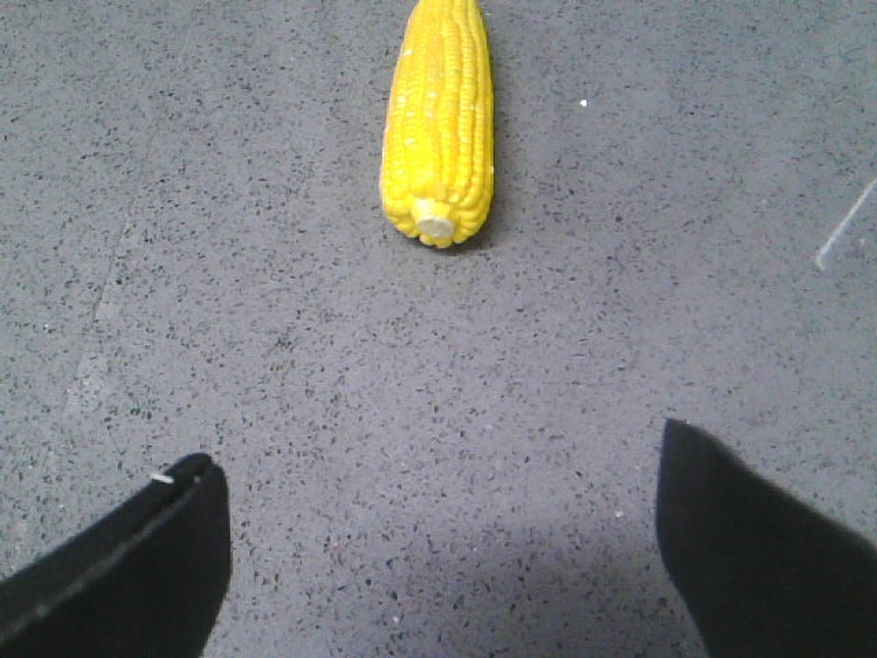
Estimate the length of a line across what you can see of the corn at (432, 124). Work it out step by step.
True span ~ 4.9 cm
Edges: (387, 124), (492, 124)
Span in the image = 492 - 387 = 105 px
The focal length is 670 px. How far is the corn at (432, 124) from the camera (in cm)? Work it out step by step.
Distance from the camera = focal length * true span / span in the image = 670 * 4.9 / 105 = 31.3 cm
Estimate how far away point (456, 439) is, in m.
0.268
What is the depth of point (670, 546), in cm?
11.4
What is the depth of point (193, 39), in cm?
39.4
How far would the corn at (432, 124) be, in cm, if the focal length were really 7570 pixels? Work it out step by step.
Distance from the camera = focal length * true span / span in the image = 7570 * 4.9 / 105 = 353.3 cm
